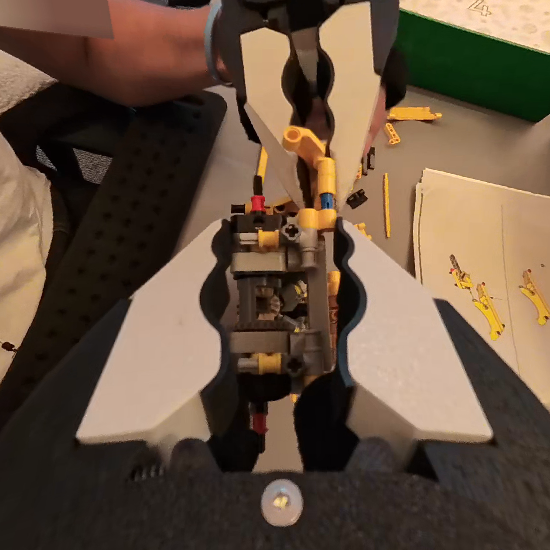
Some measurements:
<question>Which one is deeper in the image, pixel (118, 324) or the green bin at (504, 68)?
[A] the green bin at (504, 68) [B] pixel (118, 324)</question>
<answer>A</answer>
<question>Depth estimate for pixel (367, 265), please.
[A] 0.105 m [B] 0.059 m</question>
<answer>A</answer>
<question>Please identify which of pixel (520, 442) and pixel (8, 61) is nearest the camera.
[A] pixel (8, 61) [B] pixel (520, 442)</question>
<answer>B</answer>
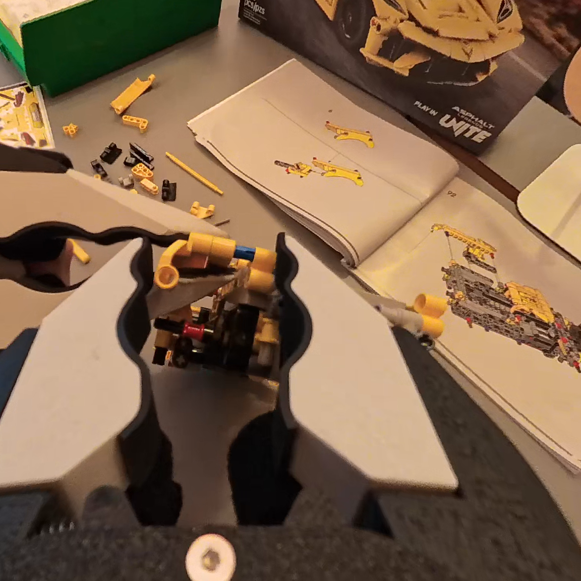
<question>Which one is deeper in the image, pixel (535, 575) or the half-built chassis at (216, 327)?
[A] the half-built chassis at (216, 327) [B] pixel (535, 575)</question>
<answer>A</answer>
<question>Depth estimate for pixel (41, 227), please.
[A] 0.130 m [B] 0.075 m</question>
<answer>A</answer>
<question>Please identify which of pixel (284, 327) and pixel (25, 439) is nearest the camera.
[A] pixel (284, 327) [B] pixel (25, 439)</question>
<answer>B</answer>
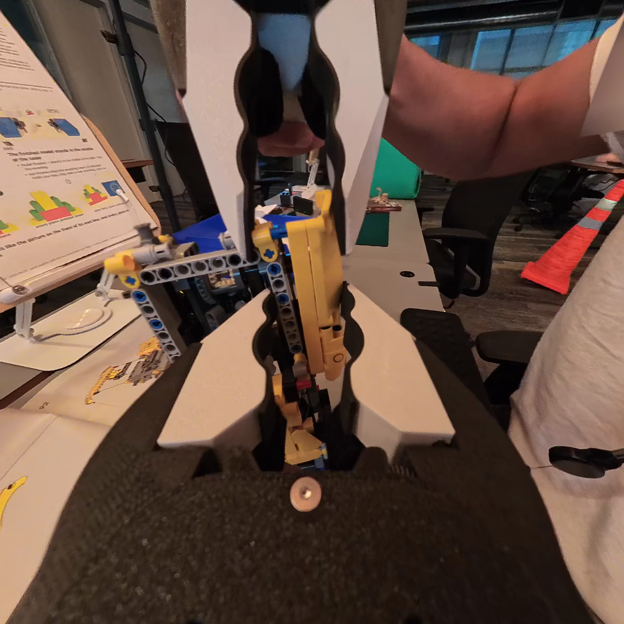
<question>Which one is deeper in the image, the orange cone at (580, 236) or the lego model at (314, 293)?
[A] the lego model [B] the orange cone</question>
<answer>B</answer>
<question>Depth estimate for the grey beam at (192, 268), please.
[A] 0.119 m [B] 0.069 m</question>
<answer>A</answer>
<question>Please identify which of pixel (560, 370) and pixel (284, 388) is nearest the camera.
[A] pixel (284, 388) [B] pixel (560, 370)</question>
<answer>A</answer>
